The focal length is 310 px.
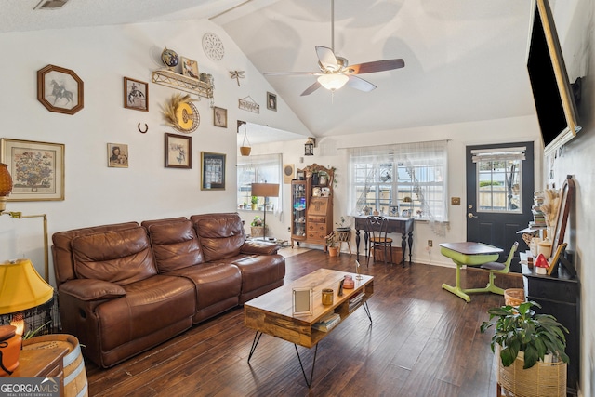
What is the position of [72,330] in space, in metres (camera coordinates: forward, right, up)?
(2.42, -1.78, -1.04)

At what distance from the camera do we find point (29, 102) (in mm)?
2645

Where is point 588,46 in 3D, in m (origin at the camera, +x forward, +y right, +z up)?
(1.76, 1.67, 0.87)

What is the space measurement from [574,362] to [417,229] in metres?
3.60

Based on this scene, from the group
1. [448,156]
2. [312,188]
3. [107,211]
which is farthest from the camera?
[312,188]

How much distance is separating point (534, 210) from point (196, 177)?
380cm

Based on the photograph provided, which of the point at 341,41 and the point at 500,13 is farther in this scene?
the point at 341,41

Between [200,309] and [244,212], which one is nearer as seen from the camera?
[200,309]

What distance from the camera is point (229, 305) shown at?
3270 mm

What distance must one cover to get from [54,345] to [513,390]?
96.3 inches

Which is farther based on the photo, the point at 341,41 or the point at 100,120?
the point at 341,41

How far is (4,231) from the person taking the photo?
8.30ft

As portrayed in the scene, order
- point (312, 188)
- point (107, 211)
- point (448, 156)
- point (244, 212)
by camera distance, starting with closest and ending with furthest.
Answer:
point (107, 211) < point (448, 156) < point (312, 188) < point (244, 212)

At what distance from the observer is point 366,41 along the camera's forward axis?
4.09 m

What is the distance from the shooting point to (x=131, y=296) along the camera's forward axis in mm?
2451

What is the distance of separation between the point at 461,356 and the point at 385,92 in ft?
12.5

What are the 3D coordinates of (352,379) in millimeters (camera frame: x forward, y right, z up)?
(2133, 384, -1258)

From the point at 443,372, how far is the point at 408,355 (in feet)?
0.92

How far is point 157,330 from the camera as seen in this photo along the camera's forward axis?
2.57 meters

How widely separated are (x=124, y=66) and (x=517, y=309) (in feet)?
13.3

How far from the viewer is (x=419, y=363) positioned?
7.62 ft

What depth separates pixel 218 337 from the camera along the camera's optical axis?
2758 millimetres

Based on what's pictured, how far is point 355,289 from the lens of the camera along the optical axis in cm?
263
